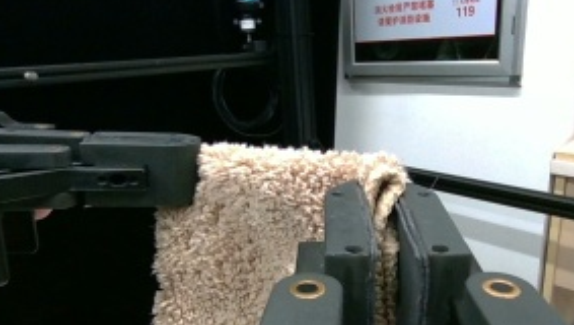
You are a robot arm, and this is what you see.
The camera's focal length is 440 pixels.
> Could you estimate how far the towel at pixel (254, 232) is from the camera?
Approximately 0.16 m.
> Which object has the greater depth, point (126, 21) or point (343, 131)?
That's point (343, 131).
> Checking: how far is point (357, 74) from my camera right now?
Estimated at 1.53 m.
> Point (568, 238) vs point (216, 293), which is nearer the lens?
The closer one is point (216, 293).
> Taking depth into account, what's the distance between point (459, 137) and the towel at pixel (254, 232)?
Roughly 1.28 m in a straight line.
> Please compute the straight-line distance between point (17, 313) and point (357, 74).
Roughly 1.27 m in a straight line.
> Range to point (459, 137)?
It's about 1.32 m away.
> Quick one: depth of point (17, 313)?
It's 1.32 m away.
